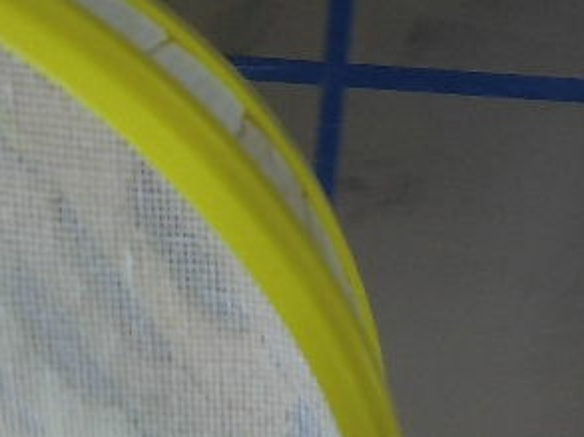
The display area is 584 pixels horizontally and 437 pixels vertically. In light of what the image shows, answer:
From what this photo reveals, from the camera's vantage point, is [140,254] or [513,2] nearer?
[140,254]

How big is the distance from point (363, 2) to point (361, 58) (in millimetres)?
23

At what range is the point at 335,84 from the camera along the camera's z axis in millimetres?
389

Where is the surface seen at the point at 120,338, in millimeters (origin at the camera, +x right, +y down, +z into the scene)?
(-30, 21, 164)

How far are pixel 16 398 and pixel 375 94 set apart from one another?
249 mm

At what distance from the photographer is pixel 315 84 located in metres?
0.389

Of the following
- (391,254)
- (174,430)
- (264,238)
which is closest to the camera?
(264,238)

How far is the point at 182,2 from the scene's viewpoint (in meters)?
0.380

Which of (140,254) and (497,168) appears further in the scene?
(497,168)

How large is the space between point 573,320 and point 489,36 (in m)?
0.135

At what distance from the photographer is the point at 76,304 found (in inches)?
6.44

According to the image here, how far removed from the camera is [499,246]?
1.337 ft

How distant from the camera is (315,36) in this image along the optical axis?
0.383 m

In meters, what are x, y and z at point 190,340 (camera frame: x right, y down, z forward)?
(-0.018, 0.021, 0.164)

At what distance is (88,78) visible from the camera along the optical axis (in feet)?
0.355

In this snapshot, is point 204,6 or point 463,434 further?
point 463,434

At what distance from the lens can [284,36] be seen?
38.3 centimetres

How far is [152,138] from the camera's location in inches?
4.33

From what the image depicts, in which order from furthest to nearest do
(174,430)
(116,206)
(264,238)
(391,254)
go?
1. (391,254)
2. (174,430)
3. (116,206)
4. (264,238)

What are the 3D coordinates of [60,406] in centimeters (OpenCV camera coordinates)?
(-4.2, 3.4, 17.1)

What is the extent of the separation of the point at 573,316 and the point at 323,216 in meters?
0.298

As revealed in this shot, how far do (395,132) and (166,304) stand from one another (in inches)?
9.79
